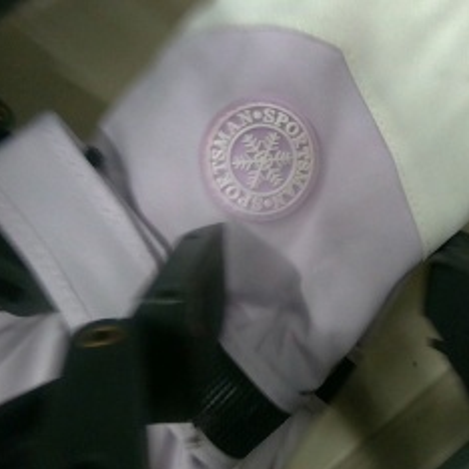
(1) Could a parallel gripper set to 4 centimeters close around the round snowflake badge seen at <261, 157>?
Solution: Yep
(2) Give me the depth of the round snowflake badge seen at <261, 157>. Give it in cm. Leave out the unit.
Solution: 9.4
